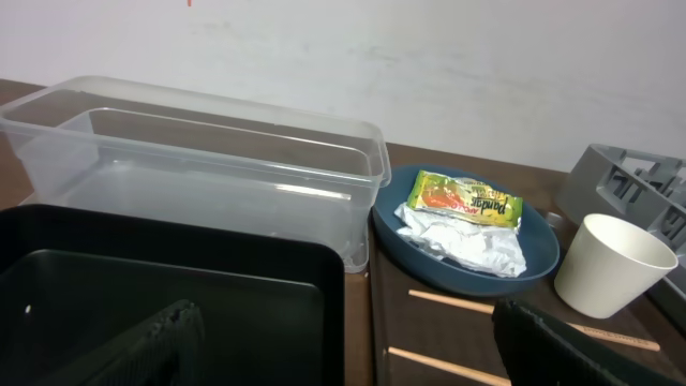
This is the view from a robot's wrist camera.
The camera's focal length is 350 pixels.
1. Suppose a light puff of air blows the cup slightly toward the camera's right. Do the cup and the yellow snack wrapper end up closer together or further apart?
further apart
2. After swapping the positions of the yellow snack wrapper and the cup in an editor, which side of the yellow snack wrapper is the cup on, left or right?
left
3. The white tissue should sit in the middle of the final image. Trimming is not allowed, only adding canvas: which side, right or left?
right
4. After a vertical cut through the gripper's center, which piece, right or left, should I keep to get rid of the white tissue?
left
